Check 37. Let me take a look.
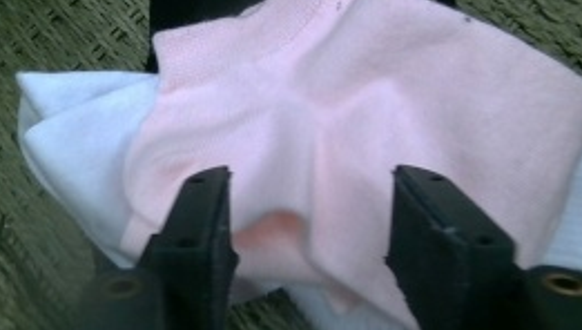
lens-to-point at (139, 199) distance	13 centimetres
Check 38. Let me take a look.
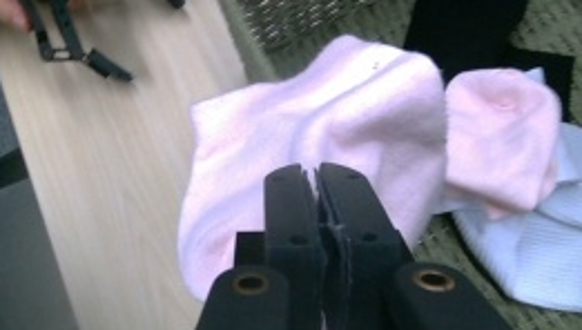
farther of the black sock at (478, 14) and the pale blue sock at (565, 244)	the black sock
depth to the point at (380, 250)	8 centimetres
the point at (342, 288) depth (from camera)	8 centimetres
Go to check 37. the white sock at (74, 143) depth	15 centimetres
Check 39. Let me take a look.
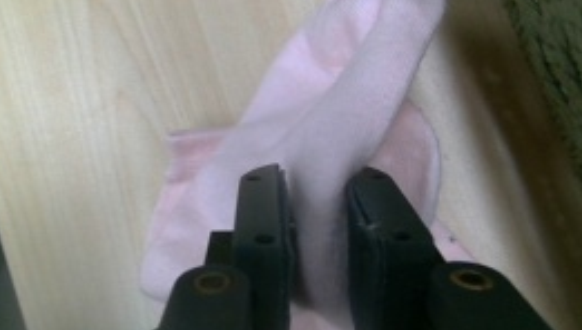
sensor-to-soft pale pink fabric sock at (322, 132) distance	11 centimetres
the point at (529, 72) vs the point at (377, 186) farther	the point at (529, 72)
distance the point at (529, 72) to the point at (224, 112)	10 centimetres
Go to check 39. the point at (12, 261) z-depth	19 centimetres
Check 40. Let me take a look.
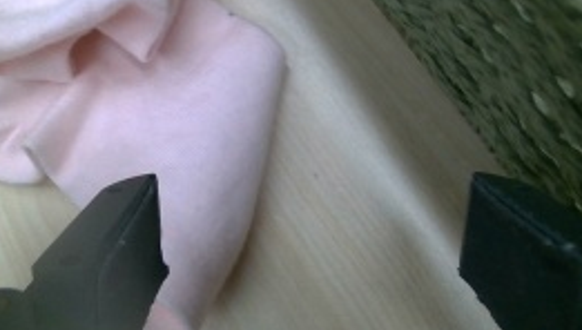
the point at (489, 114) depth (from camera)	13 centimetres
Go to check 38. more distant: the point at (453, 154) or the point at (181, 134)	the point at (181, 134)
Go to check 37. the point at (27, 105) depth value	17 centimetres
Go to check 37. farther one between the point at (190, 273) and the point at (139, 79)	the point at (139, 79)
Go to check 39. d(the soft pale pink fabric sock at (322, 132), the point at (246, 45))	8 centimetres
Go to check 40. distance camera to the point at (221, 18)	16 centimetres
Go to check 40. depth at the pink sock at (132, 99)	16 centimetres
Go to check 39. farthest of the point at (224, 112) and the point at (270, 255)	the point at (224, 112)
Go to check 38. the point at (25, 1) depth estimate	36 centimetres
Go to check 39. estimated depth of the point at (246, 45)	17 centimetres
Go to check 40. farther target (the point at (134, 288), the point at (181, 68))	the point at (181, 68)
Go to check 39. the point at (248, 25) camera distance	17 centimetres
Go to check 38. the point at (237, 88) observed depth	40 centimetres
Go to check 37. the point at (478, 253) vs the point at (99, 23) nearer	the point at (478, 253)
